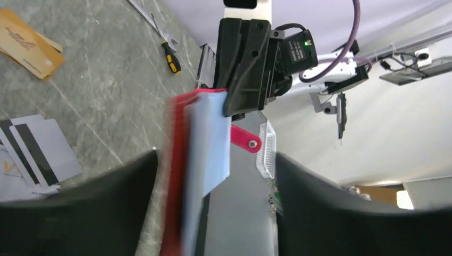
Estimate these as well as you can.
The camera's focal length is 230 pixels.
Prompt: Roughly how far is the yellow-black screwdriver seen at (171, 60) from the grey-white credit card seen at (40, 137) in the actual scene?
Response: Around 35.3 centimetres.

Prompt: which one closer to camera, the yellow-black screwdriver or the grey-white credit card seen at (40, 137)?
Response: It looks like the grey-white credit card is nearer.

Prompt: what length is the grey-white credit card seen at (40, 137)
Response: Looks like 8.4 centimetres.

